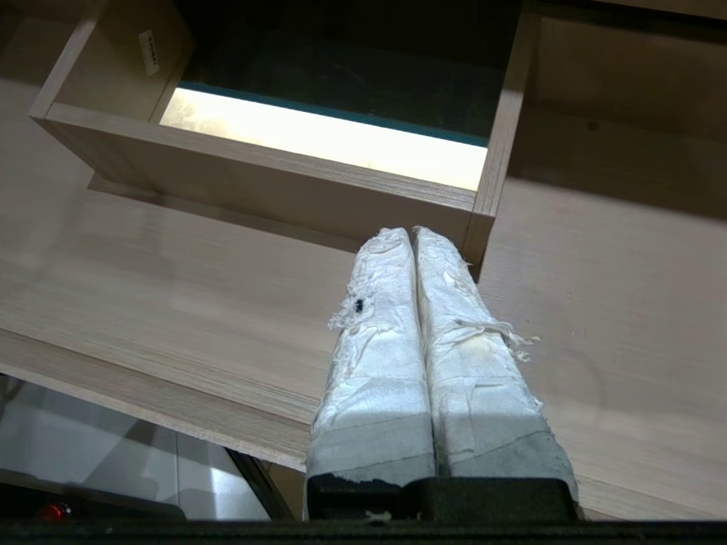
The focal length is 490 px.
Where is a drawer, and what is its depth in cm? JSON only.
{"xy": [308, 163], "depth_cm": 39.2}
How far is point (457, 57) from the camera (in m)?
0.602
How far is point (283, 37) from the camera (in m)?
0.627
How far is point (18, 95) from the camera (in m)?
0.581
